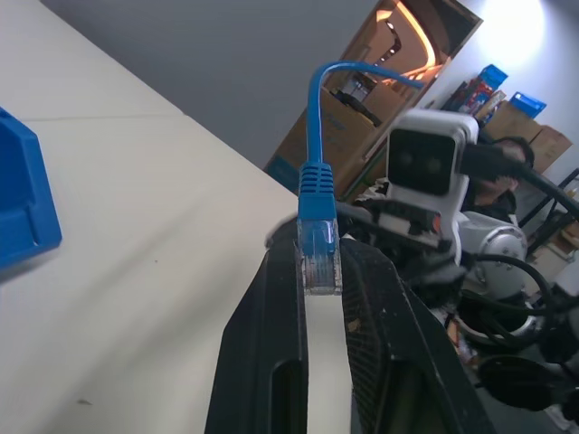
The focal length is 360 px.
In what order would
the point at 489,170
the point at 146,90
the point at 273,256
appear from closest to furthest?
the point at 273,256
the point at 489,170
the point at 146,90

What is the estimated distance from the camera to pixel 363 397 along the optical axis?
0.07 m

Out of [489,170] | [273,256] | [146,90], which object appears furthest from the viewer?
[146,90]

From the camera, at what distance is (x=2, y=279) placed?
7.86 inches

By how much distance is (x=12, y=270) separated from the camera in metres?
0.21

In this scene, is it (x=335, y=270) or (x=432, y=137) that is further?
(x=432, y=137)

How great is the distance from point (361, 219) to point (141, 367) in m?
0.16

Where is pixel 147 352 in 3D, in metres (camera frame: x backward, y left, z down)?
(-0.223, 0.090, 0.086)

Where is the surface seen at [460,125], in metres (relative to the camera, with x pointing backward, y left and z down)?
(-0.194, -0.093, -0.050)

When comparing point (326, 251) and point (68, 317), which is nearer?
point (326, 251)

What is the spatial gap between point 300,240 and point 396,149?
0.14m

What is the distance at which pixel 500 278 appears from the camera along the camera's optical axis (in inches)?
11.92

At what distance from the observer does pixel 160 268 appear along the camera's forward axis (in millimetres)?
291

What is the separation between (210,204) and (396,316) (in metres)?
0.38

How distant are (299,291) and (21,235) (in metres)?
0.20

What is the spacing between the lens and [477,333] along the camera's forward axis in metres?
0.31

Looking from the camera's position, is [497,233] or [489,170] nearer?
[489,170]

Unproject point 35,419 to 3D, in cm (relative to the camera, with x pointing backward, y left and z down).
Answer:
(-16.1, 11.6, 9.3)

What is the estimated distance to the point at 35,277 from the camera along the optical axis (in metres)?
0.21

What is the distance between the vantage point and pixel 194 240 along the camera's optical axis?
1.156 ft

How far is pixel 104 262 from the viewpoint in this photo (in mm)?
259

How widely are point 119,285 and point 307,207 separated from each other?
19.6 centimetres
